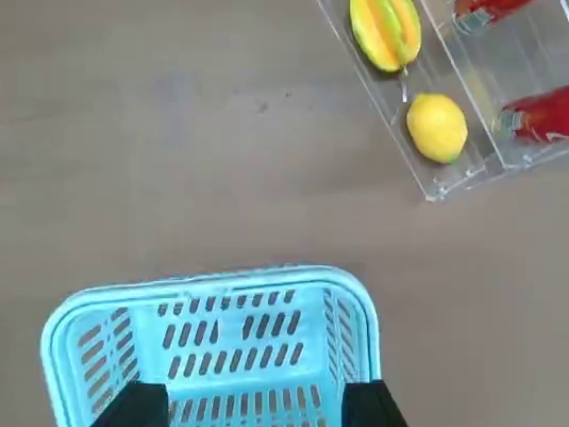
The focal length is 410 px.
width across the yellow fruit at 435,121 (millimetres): 75
